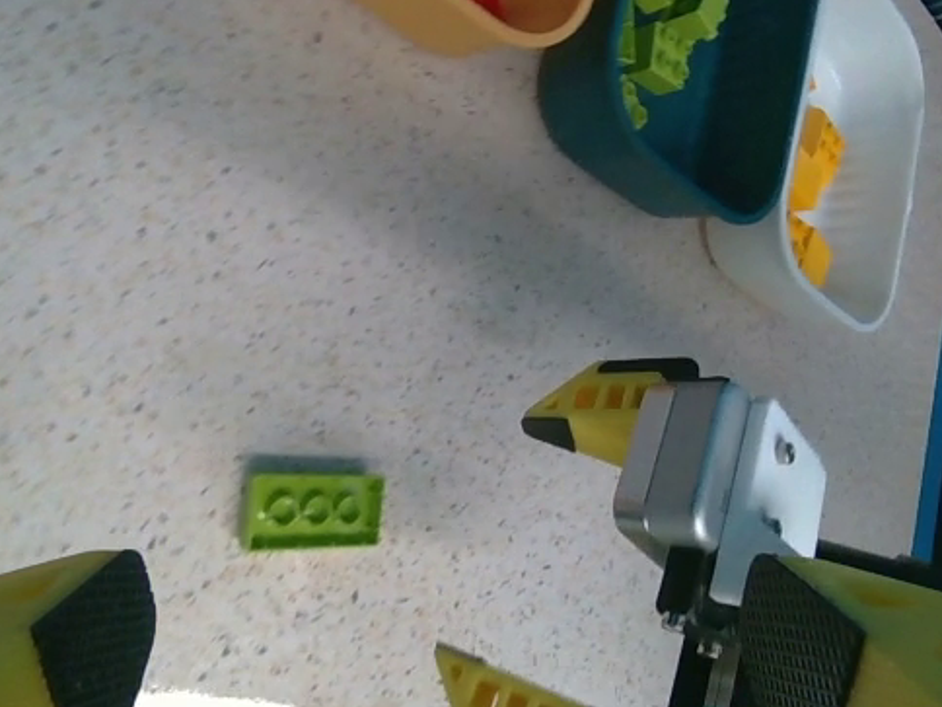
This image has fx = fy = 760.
**Which side of centre, left or right, is the only one the part of the white plastic bin @ (x=867, y=57) is present in?
a: left
b: right**
b

**If the camera pans left, will the green lego @ (x=290, y=511) drift toward the middle of the frame?
a: yes
b: no**
a

**Were the photo reflected across its horizontal midline, where would the green lego @ (x=290, y=511) end up, right or left?
a: left
b: right**
a

